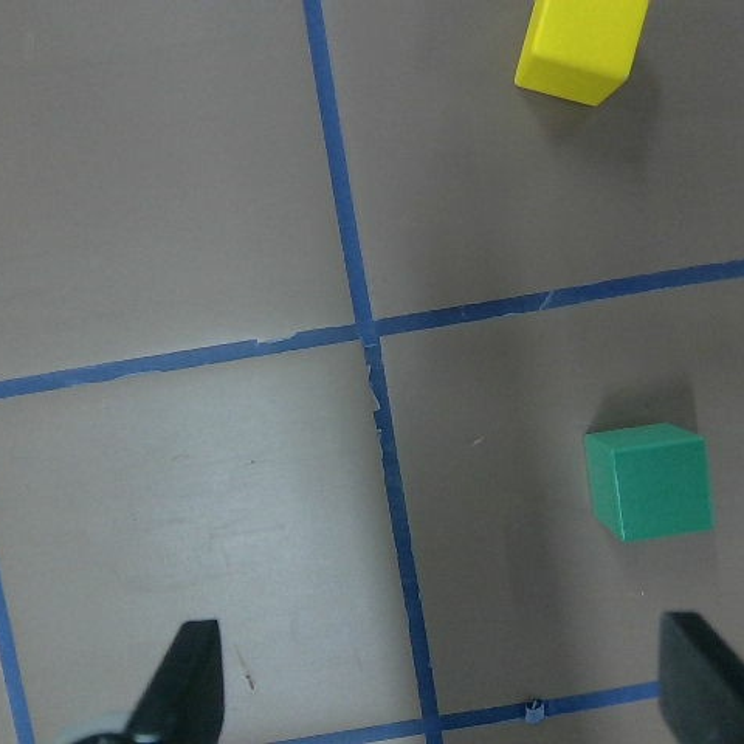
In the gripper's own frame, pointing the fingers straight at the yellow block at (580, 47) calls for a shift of 8.3 cm right and 19.3 cm up.
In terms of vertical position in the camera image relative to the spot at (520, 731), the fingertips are further up.
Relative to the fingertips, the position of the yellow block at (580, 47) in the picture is higher.
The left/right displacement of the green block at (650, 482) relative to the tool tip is 12.2 cm right.
